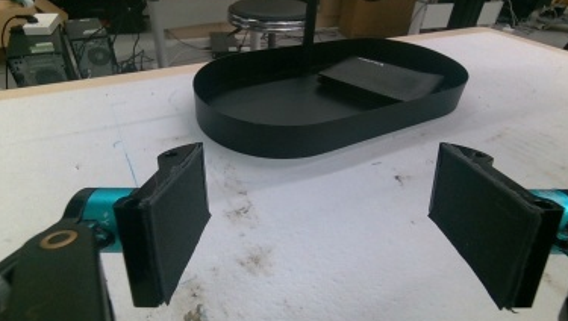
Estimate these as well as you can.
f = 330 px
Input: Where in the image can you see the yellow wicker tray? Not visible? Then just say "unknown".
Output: unknown
